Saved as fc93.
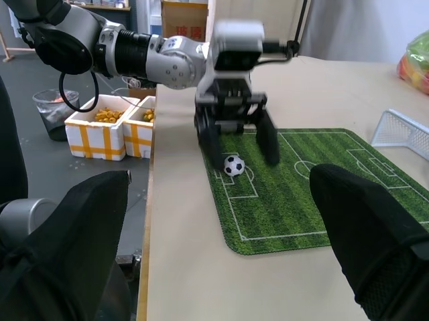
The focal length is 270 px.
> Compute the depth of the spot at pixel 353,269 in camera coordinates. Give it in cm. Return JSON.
{"answer_cm": 7.6}
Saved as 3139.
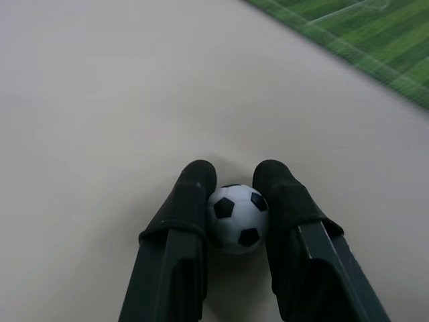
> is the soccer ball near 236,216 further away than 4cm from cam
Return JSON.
{"answer": true}
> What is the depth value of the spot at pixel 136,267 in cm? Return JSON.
{"answer_cm": 5.6}
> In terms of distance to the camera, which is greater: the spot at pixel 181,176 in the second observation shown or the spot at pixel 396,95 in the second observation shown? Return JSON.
{"answer": "spot at pixel 396,95 in the second observation shown"}
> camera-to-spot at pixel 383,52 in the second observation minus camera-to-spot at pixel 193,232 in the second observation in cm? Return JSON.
{"answer_cm": 12.1}
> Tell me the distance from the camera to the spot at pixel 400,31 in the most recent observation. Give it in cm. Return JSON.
{"answer_cm": 20.4}
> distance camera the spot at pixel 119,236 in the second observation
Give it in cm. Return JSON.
{"answer_cm": 9.2}
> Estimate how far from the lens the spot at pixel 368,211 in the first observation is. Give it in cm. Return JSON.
{"answer_cm": 6.9}
